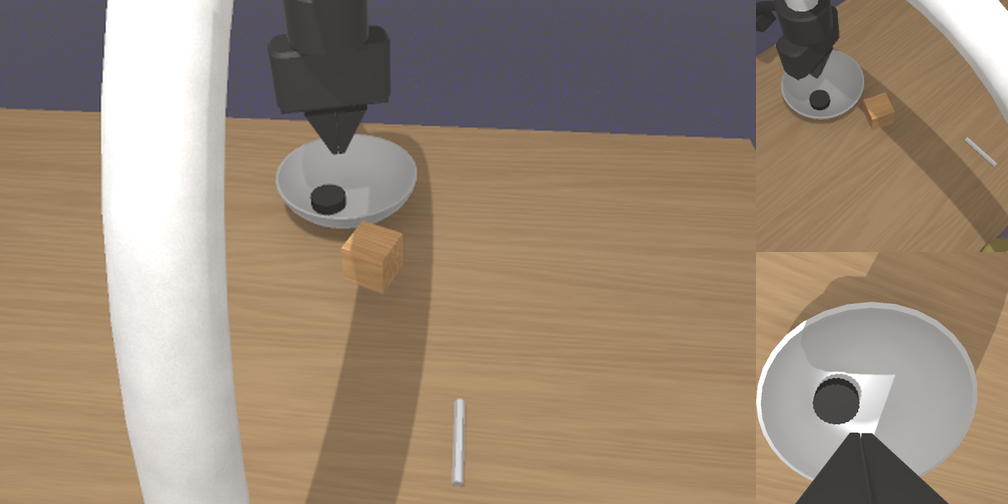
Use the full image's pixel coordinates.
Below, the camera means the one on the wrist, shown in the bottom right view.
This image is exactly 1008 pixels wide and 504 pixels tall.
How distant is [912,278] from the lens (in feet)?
0.470

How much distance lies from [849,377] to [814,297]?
0.067m

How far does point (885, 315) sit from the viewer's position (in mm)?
123

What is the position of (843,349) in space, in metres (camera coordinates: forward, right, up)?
(0.149, -0.031, 0.022)

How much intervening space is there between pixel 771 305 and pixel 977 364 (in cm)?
17.3

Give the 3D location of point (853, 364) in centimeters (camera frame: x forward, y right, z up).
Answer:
(15.7, -2.4, 1.1)

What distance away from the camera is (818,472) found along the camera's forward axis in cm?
15.8

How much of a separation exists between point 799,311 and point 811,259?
0.036 meters

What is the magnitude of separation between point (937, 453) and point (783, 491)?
17.6cm

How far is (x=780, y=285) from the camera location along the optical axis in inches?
4.98

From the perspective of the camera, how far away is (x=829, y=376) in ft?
0.513

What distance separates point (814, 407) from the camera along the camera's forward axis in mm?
151

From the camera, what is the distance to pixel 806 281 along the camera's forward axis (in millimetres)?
129

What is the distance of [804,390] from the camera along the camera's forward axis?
0.500 feet

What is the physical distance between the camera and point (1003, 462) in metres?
0.238

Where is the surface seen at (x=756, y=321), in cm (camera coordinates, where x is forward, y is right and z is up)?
(13.2, -9.5, 4.3)
